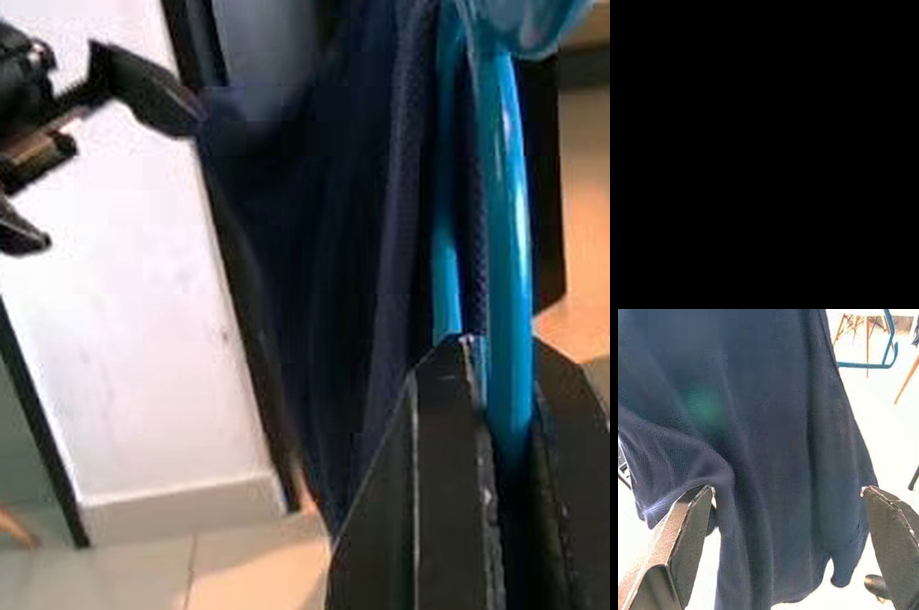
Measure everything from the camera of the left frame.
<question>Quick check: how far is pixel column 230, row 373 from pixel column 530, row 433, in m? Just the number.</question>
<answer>1.260</answer>
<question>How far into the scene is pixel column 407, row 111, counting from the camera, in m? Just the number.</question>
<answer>0.125</answer>
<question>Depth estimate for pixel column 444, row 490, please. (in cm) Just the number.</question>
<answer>7.1</answer>
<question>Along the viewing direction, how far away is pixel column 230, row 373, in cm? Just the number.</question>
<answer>132.9</answer>
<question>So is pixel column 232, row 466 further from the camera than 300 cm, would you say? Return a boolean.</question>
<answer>False</answer>
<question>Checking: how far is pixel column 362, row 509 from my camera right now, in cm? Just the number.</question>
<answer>7.4</answer>
